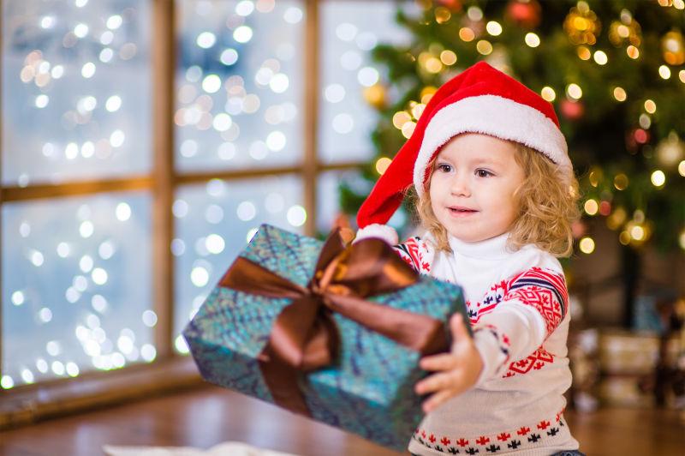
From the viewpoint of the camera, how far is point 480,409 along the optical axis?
4.97 feet

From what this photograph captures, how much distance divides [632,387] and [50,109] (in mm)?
2227

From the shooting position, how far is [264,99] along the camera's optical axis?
12.2 ft

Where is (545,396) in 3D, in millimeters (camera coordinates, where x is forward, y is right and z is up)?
(1552, 342, -283)

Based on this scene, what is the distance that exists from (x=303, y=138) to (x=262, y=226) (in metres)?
2.56

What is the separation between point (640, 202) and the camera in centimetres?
310

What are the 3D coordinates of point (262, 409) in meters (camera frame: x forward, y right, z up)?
(3.10, -0.27, -0.61)

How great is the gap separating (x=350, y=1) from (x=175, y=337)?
168 cm

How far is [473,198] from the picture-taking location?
1.52 metres

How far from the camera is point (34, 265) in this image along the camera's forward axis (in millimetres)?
2885

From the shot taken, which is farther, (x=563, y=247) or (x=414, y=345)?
(x=563, y=247)

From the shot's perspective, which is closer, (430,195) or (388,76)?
(430,195)

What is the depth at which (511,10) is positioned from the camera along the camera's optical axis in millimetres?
3225

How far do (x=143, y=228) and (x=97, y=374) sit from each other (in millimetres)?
529

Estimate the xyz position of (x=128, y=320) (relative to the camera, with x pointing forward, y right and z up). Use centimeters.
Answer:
(326, -76, -32)

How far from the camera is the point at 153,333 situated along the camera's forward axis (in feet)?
11.1

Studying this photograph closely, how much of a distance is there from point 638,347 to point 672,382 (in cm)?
17

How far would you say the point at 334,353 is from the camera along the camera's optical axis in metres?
1.21

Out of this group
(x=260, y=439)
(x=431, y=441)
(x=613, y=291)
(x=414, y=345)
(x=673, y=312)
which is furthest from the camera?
(x=613, y=291)

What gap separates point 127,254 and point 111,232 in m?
0.11

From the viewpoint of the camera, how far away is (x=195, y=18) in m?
3.36

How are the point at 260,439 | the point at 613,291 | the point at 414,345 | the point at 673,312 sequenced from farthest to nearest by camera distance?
the point at 613,291, the point at 673,312, the point at 260,439, the point at 414,345

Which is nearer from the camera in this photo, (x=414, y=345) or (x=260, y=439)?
(x=414, y=345)
